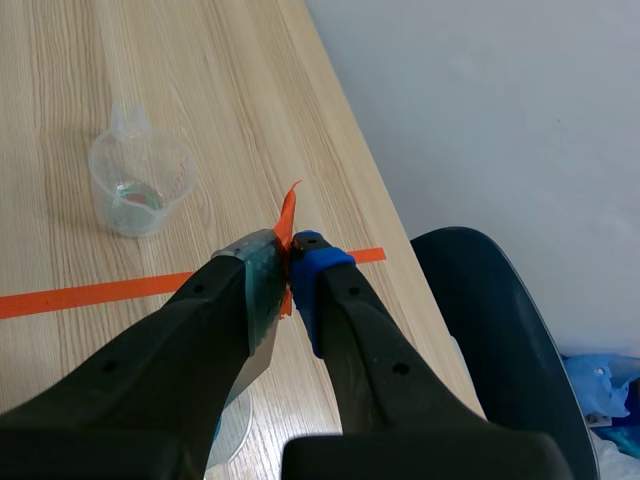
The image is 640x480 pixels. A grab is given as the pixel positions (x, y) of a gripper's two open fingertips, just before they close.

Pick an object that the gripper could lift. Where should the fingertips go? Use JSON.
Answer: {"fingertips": [[87, 217], [127, 198]]}

